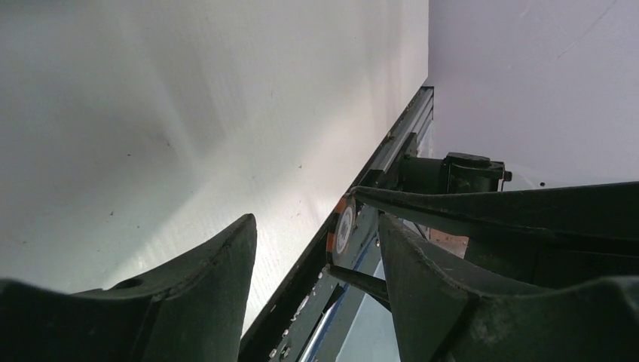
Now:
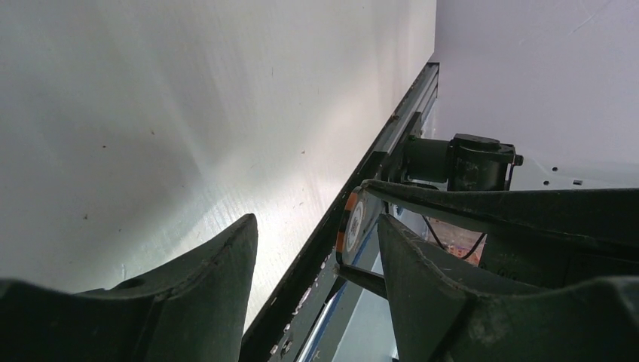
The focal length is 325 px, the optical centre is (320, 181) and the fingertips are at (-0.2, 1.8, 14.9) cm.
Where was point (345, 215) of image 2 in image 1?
[335, 217]
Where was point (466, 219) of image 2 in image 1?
[444, 220]
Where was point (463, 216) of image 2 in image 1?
[441, 216]
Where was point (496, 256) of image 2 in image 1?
[477, 258]
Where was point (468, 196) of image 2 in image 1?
[444, 198]
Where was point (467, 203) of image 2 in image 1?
[444, 204]
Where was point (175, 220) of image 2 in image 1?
[185, 222]
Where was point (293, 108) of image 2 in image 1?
[290, 126]
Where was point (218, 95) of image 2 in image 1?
[222, 113]
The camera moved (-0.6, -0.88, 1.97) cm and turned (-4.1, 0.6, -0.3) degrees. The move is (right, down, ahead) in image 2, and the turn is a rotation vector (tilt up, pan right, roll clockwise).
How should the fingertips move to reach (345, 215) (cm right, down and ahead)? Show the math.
Same point in image 1: (335, 217)
Lens distortion: small
Corrected for the turn = (335, 217) rotated by (4.1, -0.6, 0.3) degrees = (331, 194)
Parallax in y = 194 - 215 = -21 px
Pixels from centre = 194 - 181 = 13 px
Depth = (focal length · move down - pixels from centre · move ahead) / parallax = (325 · (-0.88) - 13 · 1.97) / (-21) = (-286 - 25.61) / (-21) = -311.61 / (-21) = 14.8 cm
Right of the camera = (x - centre x) · depth / focal length = (345 - 320) · 14.8 / 325 = 1.1 cm
Down from the camera = (y - centre y) · depth / focal length = (215 - 181) · 14.8 / 325 = 1.5 cm
Offset = (right, down, depth) - fingertips = (1.1, 1.5, 14.8) - (-0.2, 1.8, 14.9) = (1.3, -0.3, -0.1) cm
Would closing now pinch that exact spot? yes
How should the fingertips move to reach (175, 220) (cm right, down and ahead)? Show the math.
Same point in image 1: (185, 222)
Lens distortion: small
Corrected for the turn = (185, 222) rotated by (4.1, -0.6, 0.3) degrees = (182, 198)
Parallax in y = 198 - 220 = -22 px
Pixels from centre = 198 - 181 = 17 px
Depth = (focal length · move down - pixels from centre · move ahead) / parallax = (325 · (-0.88) - 17 · 1.97) / (-22) = (-286 - 33.49) / (-22) = -319.49 / (-22) = 14.5 cm
Right of the camera = (x - centre x) · depth / focal length = (175 - 320) · 14.5 / 325 = -6.5 cm
Down from the camera = (y - centre y) · depth / focal length = (220 - 181) · 14.5 / 325 = 1.7 cm
Offset = (right, down, depth) - fingertips = (-6.5, 1.7, 14.5) - (-0.2, 1.8, 14.9) = (-6.3, -0.1, -0.4) cm
Would closing now pinch that exact spot? no
